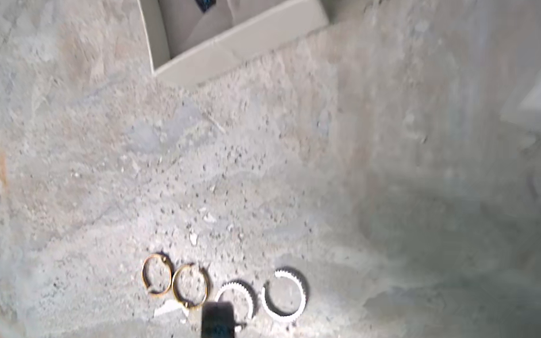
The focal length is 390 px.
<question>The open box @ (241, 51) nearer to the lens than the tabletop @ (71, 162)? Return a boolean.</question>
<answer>true</answer>
